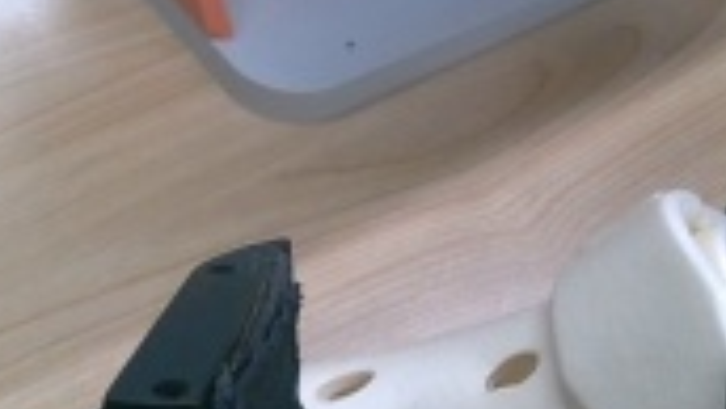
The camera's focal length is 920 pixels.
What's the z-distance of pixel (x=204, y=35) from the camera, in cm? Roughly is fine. 27 centimeters
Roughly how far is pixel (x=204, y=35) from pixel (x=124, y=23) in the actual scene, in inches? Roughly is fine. 1 inch
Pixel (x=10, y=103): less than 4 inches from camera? nope
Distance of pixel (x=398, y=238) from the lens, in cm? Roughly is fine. 24 centimeters
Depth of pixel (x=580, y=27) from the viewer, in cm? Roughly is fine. 31 centimeters
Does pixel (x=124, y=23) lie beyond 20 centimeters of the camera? yep
